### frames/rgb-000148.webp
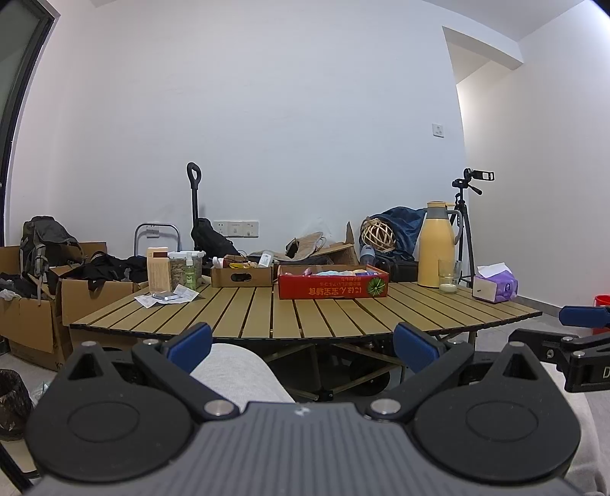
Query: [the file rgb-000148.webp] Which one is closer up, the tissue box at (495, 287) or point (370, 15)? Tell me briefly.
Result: The tissue box at (495, 287), I think.
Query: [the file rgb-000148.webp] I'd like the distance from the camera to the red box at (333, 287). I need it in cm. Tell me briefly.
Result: Looks like 80.4 centimeters.
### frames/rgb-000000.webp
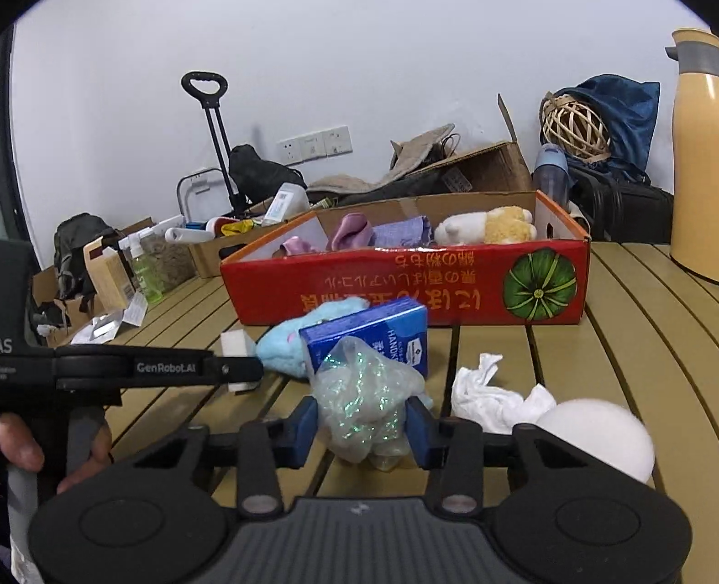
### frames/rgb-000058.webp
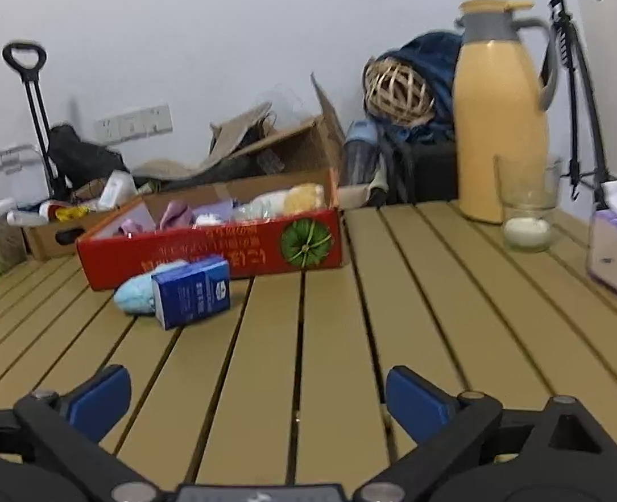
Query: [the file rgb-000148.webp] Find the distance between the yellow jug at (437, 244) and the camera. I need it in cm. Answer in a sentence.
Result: It's 91.6 centimeters away.
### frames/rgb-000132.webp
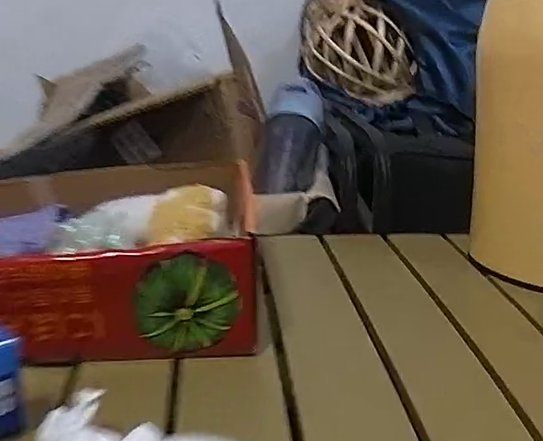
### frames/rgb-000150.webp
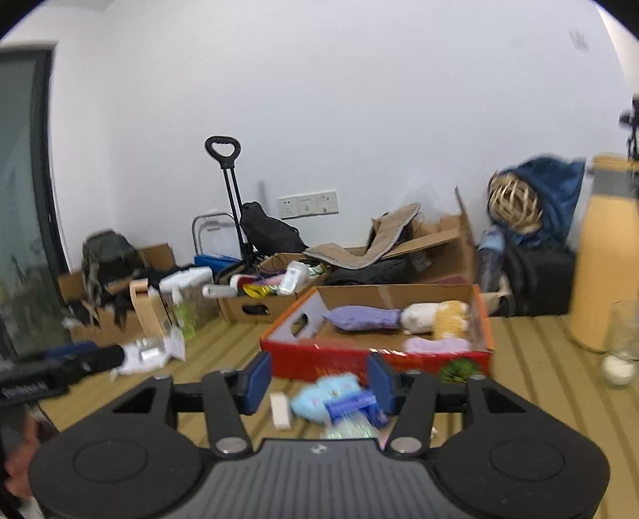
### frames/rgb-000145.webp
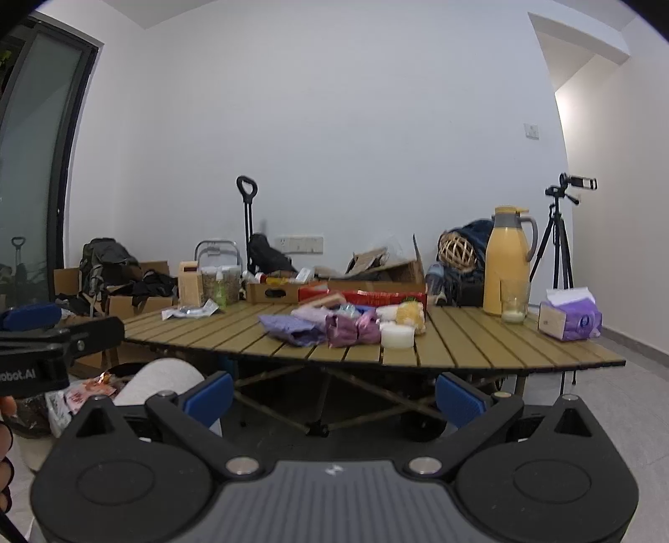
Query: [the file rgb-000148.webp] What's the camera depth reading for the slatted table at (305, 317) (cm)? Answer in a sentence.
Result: It's roughly 64.4 centimeters from the lens.
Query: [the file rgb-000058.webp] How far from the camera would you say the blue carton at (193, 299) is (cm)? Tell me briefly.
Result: Maybe 38.9 centimeters.
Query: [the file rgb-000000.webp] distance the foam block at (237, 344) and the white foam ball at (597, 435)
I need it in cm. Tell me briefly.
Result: Around 22.5 centimeters.
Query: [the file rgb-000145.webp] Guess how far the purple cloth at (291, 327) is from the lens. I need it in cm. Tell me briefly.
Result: 55.4 centimeters, roughly.
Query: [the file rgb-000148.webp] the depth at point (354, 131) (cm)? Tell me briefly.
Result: 156.6 centimeters, roughly.
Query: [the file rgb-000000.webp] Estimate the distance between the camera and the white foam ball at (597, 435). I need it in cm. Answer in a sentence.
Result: Its depth is about 10.2 centimeters.
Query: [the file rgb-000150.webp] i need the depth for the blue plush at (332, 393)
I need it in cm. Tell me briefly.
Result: Looks like 34.3 centimeters.
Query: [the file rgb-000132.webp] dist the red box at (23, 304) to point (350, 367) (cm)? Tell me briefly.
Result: roughly 18.2 centimeters
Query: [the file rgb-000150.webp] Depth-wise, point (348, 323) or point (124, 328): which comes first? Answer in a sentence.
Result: The nearer one is point (348, 323).
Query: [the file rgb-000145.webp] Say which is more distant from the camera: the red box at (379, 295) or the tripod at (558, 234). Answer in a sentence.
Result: The tripod is further away.
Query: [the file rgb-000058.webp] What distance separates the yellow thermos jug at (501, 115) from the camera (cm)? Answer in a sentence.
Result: That's 48.5 centimeters.
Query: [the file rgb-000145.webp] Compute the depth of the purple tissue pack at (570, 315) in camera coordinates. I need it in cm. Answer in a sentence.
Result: It's roughly 49.9 centimeters from the lens.
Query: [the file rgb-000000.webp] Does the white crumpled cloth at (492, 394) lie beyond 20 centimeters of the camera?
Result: no
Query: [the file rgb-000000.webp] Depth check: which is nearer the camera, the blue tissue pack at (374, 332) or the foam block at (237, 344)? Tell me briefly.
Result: The blue tissue pack, by the look of it.
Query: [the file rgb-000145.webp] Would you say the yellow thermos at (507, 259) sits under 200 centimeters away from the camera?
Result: yes
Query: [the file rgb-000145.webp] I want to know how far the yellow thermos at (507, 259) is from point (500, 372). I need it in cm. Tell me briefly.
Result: Straight line: 44.7 centimeters.
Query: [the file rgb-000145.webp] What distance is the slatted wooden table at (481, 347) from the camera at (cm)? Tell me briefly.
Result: 52.3 centimeters, roughly.
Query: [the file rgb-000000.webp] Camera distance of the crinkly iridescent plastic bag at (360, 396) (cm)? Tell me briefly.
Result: Estimated at 12.8 centimeters.
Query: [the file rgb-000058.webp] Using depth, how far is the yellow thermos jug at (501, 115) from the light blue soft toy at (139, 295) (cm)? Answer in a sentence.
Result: They're about 48.1 centimeters apart.
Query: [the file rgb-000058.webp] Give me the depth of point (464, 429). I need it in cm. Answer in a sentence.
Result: Its depth is about 7.7 centimeters.
